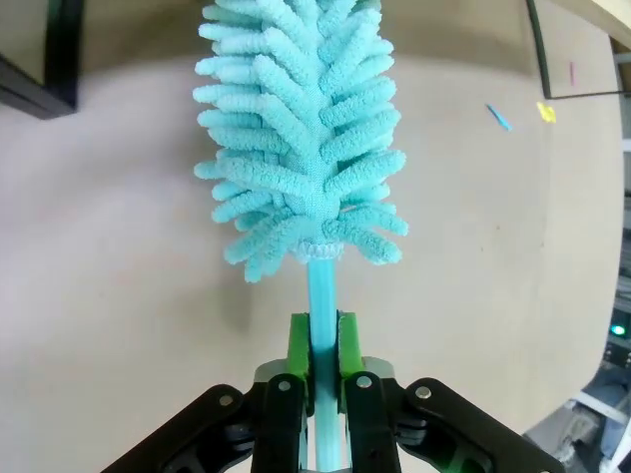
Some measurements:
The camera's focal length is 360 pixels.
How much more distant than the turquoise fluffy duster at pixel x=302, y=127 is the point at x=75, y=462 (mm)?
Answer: ~93 millimeters
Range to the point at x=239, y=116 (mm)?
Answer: ~108 millimeters
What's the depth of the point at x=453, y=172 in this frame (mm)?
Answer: ~259 millimeters
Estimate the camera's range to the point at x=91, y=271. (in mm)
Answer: ~186 millimeters
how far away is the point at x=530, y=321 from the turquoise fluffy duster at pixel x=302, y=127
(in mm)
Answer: ~341 millimeters
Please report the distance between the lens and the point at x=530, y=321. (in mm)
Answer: ~325 millimeters
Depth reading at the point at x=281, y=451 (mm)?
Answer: ~79 millimeters
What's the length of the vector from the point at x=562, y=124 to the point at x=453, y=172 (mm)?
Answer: ~170 millimeters
